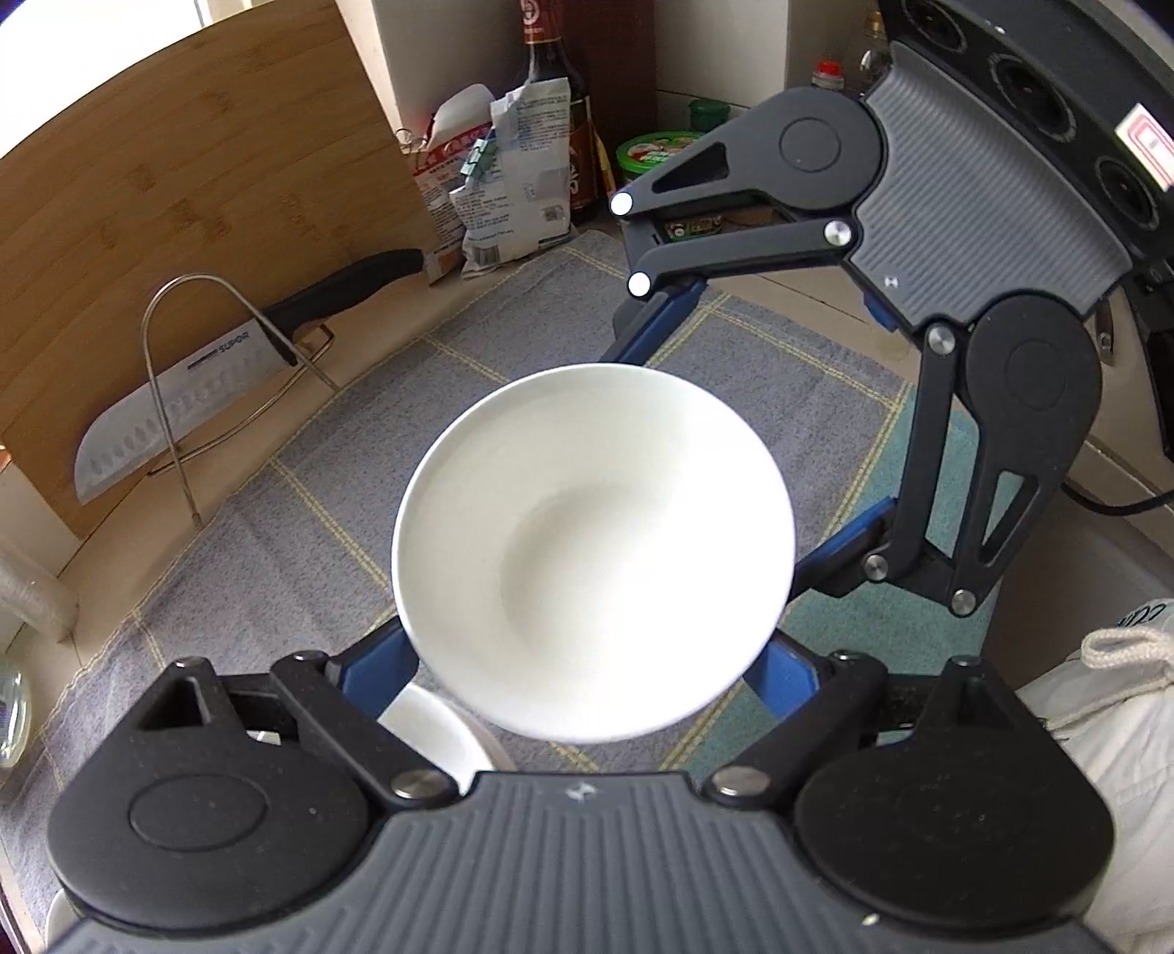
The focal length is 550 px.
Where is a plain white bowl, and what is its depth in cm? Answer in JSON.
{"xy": [593, 544], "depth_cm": 17.3}
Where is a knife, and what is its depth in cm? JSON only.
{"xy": [213, 376], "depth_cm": 28.5}
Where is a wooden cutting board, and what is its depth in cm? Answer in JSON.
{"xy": [242, 153], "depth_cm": 25.1}
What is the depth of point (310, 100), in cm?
26.7
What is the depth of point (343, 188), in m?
0.312
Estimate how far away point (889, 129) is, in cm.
10.2
